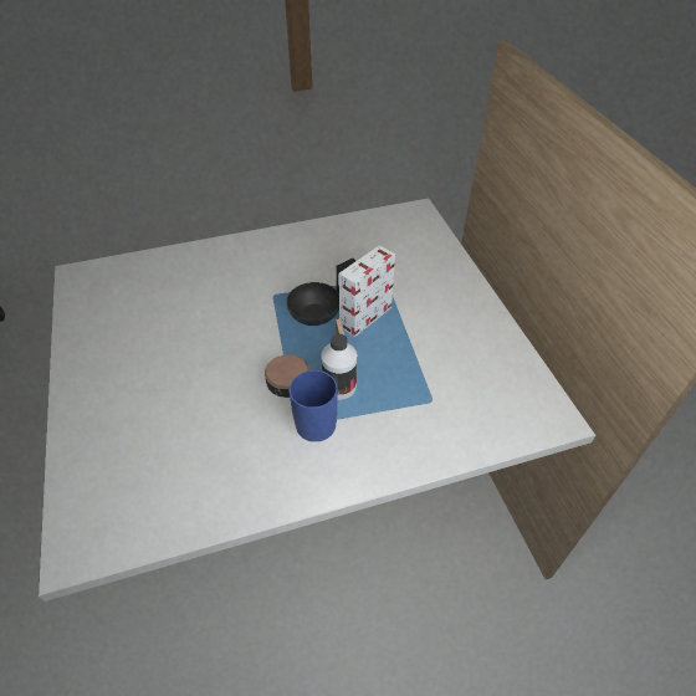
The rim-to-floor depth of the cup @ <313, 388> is 4.0 inches.
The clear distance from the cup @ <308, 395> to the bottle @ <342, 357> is 1.0 inches.
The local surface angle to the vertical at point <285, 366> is 90°.
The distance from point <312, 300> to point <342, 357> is 11.0 inches.
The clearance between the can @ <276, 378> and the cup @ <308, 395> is 1.4 inches.
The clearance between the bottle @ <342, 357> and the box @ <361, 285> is 3.9 inches.
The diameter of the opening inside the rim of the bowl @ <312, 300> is 4.4 inches.
